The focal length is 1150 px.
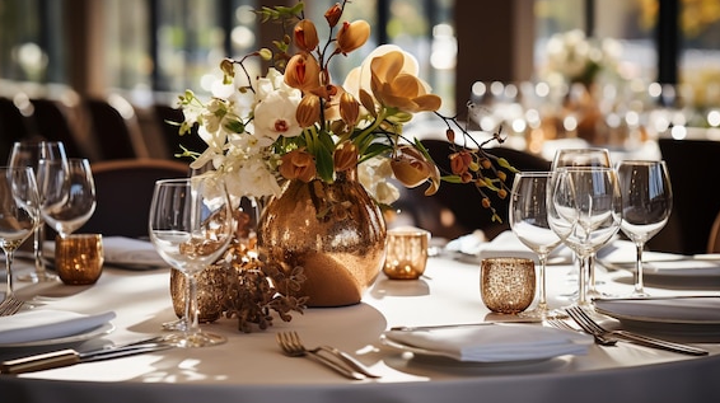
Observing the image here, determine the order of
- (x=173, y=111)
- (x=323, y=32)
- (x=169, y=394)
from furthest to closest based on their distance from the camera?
(x=323, y=32) > (x=173, y=111) > (x=169, y=394)

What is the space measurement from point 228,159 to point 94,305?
1.01 ft

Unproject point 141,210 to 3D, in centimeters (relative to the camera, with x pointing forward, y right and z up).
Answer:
(294, -56, -2)

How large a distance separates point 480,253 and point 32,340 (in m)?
1.02

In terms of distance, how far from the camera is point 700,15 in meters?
6.61

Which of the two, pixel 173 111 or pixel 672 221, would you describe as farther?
pixel 173 111

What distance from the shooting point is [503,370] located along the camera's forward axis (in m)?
1.32

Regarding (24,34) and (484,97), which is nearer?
(484,97)

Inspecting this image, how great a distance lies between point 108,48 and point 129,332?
1081 centimetres

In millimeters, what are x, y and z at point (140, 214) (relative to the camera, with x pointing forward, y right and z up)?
(2941, -562, -33)

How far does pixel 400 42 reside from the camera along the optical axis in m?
9.10

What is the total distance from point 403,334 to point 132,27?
35.3 ft

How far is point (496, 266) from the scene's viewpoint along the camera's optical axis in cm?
171

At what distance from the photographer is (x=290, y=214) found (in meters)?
1.74

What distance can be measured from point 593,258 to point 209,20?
9.30 metres

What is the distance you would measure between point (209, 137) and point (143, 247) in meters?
0.53

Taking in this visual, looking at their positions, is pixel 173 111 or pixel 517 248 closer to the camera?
pixel 517 248

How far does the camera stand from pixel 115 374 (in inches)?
51.2

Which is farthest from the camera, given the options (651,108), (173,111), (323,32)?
(323,32)

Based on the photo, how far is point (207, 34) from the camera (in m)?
10.9

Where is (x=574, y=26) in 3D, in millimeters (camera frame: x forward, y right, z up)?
(7543, 1402, 1148)

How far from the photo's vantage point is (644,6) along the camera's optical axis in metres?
6.90

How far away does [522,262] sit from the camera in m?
1.72
